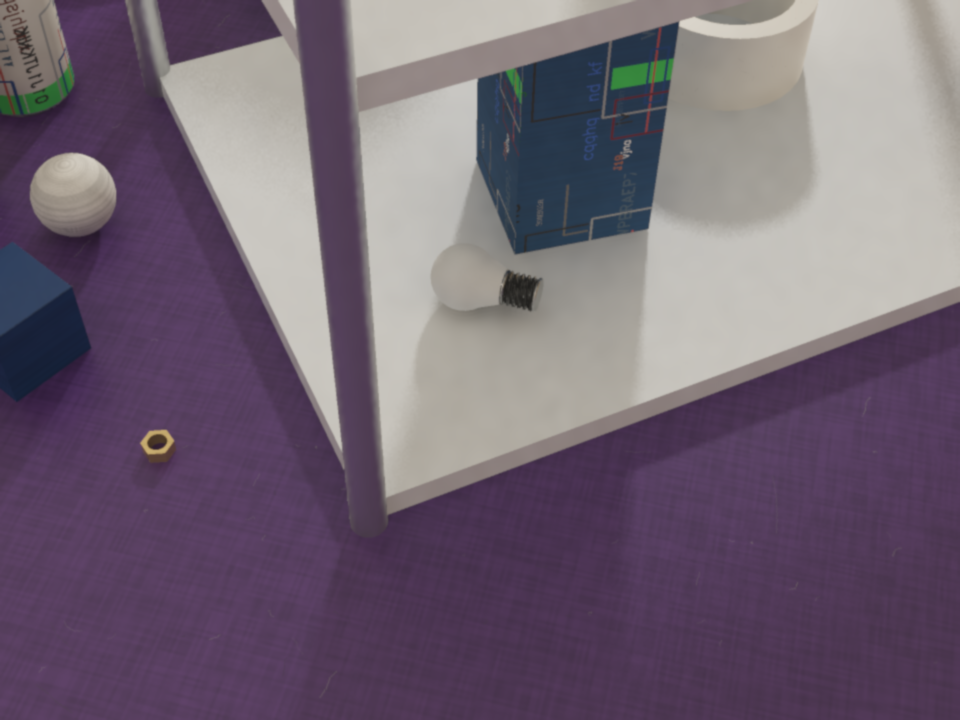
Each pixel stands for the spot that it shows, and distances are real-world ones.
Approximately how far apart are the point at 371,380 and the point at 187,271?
0.211 m

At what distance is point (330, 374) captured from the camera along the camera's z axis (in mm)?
627

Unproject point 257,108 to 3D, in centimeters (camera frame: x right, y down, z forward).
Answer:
(-12.1, -13.6, 74.6)

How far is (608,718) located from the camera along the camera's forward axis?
536 millimetres

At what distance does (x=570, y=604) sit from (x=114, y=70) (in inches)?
16.67

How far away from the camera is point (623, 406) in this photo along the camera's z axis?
61.8 cm

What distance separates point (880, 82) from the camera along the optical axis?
76.6 centimetres

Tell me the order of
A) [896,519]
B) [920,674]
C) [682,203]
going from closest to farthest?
[920,674]
[896,519]
[682,203]

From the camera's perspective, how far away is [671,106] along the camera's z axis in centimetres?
75.1

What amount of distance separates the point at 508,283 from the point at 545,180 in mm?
52

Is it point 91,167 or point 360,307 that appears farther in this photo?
point 91,167

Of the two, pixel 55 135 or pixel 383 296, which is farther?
pixel 55 135

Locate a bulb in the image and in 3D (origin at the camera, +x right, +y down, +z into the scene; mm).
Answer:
(481, 281), at (1, -36, 632)

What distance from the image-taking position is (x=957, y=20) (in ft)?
2.637

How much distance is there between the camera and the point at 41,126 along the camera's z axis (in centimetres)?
75.4

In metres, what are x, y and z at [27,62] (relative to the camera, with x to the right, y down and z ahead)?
(-0.240, -0.158, 0.730)

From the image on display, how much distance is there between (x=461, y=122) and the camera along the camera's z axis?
0.741 m

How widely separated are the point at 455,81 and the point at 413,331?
22.7 centimetres
